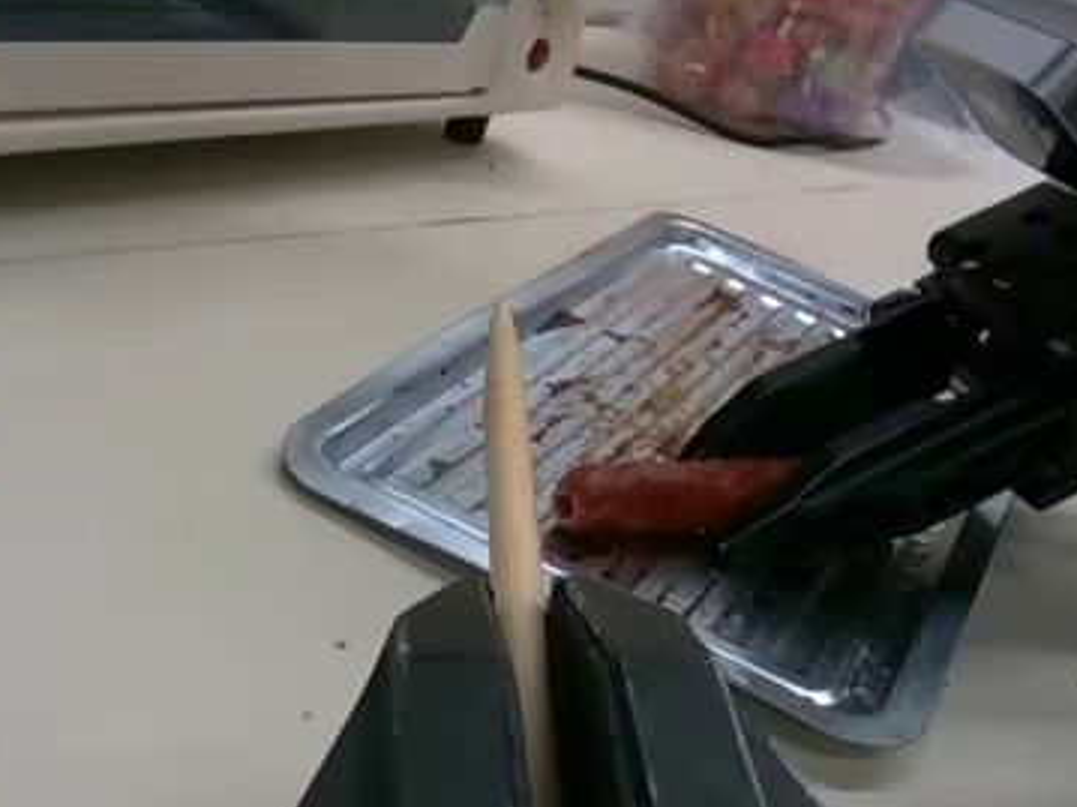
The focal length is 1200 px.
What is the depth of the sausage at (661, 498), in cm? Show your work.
Physical size ≈ 4.7 cm
Edges: (556, 498), (775, 498)
Apparent size = 775 - 556 = 219 px
Depth = focal length * physical size / apparent size = 1200 * 4.7 / 219 = 25.8 cm
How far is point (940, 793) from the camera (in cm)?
20.9
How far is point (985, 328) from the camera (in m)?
0.259
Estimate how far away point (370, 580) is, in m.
0.230
